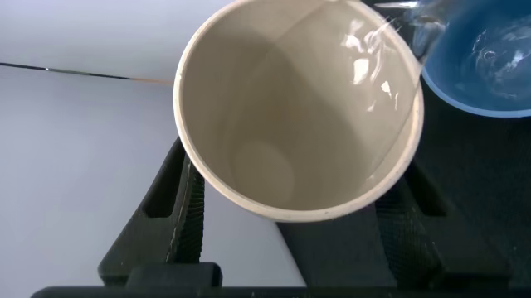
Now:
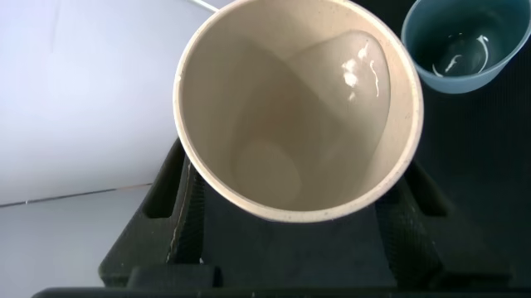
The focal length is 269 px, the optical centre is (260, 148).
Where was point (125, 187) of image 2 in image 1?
[170, 82]
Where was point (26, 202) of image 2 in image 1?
[46, 69]
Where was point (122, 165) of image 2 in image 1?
[170, 47]
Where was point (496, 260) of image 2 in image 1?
on the gripper
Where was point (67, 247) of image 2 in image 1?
[93, 135]
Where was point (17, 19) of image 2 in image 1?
out of view
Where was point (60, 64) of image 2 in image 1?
out of view
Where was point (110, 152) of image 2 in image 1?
[158, 19]
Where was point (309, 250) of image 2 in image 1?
[461, 196]
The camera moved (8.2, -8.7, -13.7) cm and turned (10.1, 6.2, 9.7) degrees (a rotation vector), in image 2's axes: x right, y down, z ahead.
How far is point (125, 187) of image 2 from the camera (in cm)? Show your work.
Match in image 1: (170, 82)
Lens distortion: small
Without the rotation = (170, 82) rotated by (-10.1, -6.2, -9.7) degrees = (133, 147)
Parallax in y = 147 - 187 = -40 px
Pixels from centre = 147 - 148 = -1 px
Depth = (focal length * move down - pixels from centre * move ahead) / parallax = (269 * (-8.7) - (-1) * (-13.7)) / (-40) = (-2340.3 - 13.7) / (-40) = -2354 / (-40) = 58.9 cm
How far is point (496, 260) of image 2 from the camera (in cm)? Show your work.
Match in image 1: it moves with the camera, so can't triangulate
Depth ~ 6.5 cm
